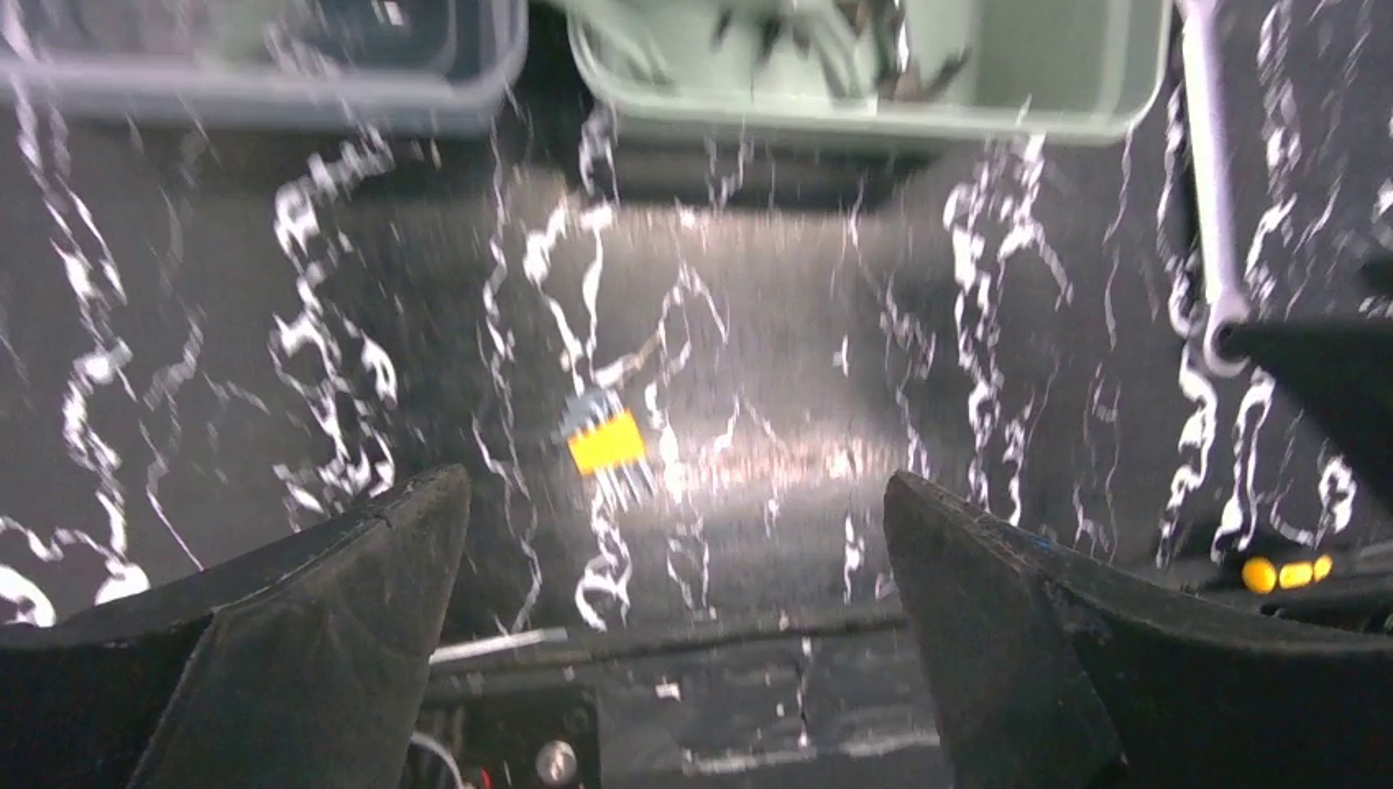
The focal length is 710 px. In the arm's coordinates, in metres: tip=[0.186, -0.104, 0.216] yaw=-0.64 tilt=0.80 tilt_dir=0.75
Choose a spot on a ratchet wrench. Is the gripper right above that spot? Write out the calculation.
Ratchet wrench: at (1216, 206)
Where the gripper would land: (600, 401)
Gap right in the picture ≈ 0.342 m
Gap up in the picture ≈ 0.105 m
Picture right, in the arm's axes = (cos(yaw), sin(yaw)) = (cos(-0.64), sin(-0.64)) = (0.802, -0.597)
Picture up, in the arm's axes = (-sin(yaw), cos(yaw)) = (0.597, 0.802)
Move = gap right · picture right + gap up · picture up = 0.342 · (0.802, -0.597) + 0.105 · (0.597, 0.802) = (0.337, -0.120) m
Target = tip + move = (0.186, -0.104) + (0.337, -0.120) = (0.523, -0.224) m
Distance to move = √(0.337² + (-0.120)²) = 0.358 m
Lined up (within 0.02 m)? 0.358 ≥ 0.02, so no
